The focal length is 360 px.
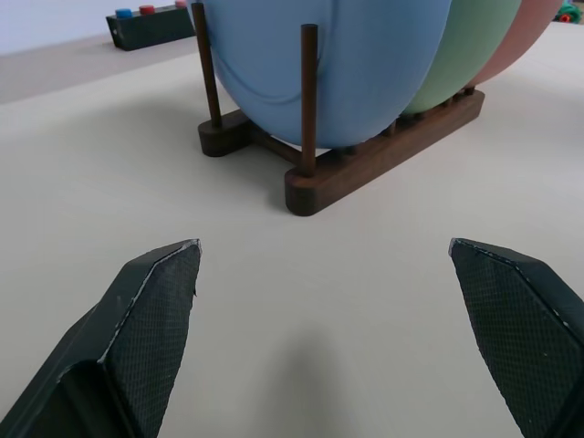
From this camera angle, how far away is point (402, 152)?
263 mm

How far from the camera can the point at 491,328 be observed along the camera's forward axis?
3.25 inches

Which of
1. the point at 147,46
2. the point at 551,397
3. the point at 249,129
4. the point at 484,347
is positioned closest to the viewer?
the point at 551,397

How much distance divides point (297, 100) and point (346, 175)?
2.17 inches

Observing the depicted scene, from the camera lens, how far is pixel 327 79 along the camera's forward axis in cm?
18.4

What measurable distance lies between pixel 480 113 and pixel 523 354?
12.39 inches

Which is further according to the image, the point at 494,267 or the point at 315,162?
the point at 315,162

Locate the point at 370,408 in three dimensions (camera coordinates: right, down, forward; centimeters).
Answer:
(2.8, 6.7, 12.6)

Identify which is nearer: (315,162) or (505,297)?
(505,297)

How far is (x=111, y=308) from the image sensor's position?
0.210ft

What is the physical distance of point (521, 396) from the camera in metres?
0.071

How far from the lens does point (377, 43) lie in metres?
0.161

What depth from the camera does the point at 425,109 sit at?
26.1 centimetres

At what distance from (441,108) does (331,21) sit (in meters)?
0.166

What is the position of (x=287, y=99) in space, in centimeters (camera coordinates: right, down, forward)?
(-0.2, -7.1, 21.5)

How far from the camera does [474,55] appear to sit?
0.208m

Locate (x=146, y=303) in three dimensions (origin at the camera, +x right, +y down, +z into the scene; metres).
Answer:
(-0.028, 0.016, 0.069)

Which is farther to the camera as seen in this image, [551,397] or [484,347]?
[484,347]

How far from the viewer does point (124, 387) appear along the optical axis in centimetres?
6.0

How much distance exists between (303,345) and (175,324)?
77 mm

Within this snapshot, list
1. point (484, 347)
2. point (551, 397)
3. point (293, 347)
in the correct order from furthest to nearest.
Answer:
point (293, 347), point (484, 347), point (551, 397)

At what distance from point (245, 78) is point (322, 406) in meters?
0.194

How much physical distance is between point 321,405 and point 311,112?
138 mm
